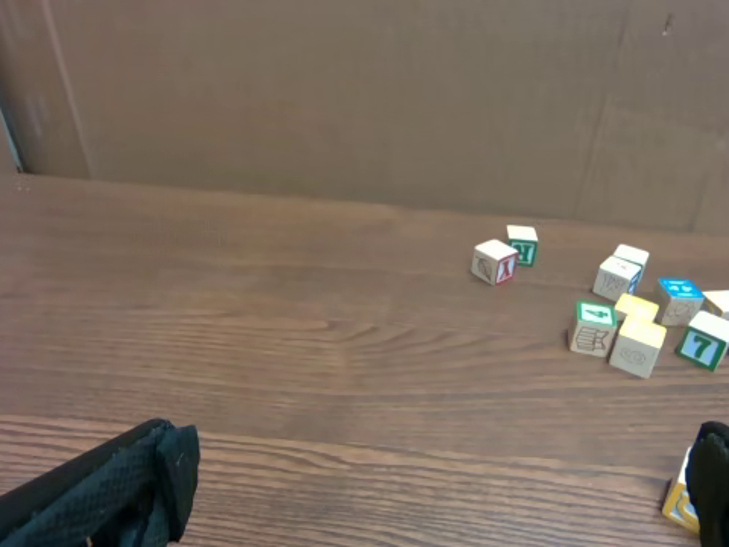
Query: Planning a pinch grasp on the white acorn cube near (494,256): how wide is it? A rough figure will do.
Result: Side to side, the width of the white acorn cube near (494,256) is about 4 cm.
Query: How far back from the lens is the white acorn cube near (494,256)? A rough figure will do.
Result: The depth of the white acorn cube near (494,256) is 46 cm.
